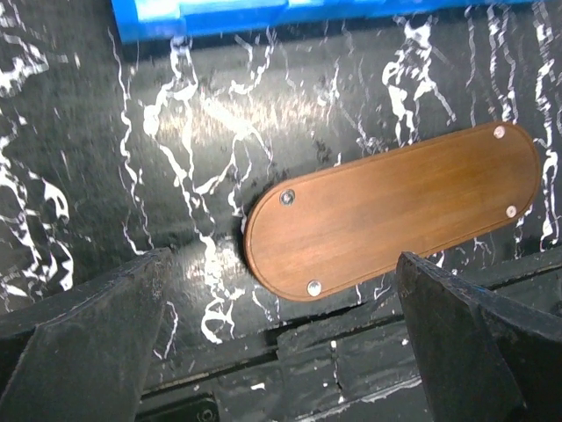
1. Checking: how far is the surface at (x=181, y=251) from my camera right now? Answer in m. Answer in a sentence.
In camera coordinates, the surface at (x=181, y=251) has a depth of 0.302 meters.
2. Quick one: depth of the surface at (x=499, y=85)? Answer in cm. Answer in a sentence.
In this image, the depth of the surface at (x=499, y=85) is roughly 38.9 centimeters.
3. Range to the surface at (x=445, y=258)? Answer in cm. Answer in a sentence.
Along the camera's viewing axis, the surface at (x=445, y=258) is 37.9 centimeters out.
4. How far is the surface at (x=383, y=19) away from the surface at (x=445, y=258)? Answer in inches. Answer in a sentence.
The distance of the surface at (x=383, y=19) from the surface at (x=445, y=258) is about 9.3 inches.
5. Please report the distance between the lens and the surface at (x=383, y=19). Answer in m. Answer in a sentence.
The surface at (x=383, y=19) has a depth from the camera of 0.345 meters.
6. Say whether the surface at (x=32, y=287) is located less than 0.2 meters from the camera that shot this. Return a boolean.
False
